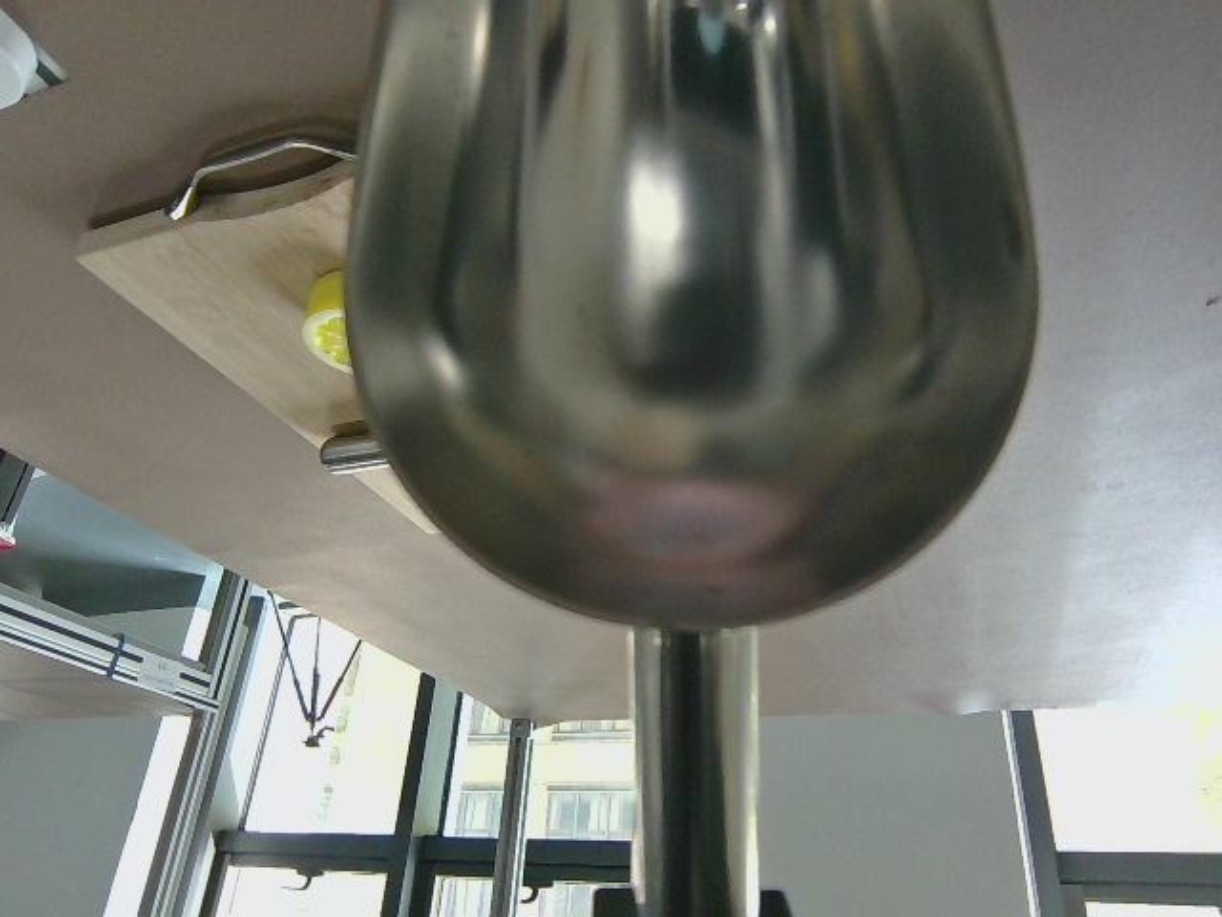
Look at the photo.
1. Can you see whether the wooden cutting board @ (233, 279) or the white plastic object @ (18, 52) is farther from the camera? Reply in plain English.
The farther one is the wooden cutting board.
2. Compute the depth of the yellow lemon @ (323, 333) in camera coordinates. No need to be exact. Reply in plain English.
Somewhere near 42 cm.
